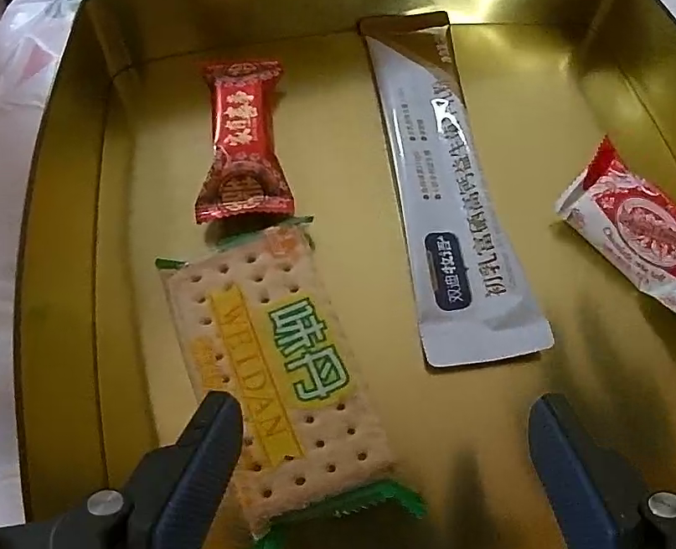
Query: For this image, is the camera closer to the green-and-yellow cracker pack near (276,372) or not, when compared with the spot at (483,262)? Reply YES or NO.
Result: YES
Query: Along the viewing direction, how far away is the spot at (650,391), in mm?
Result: About 168 mm
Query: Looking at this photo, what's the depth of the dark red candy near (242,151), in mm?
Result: About 190 mm
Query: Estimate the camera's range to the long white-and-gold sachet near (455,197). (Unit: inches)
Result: About 8 in
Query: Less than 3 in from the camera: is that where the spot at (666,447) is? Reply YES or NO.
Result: NO
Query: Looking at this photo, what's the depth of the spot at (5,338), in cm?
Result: About 17 cm
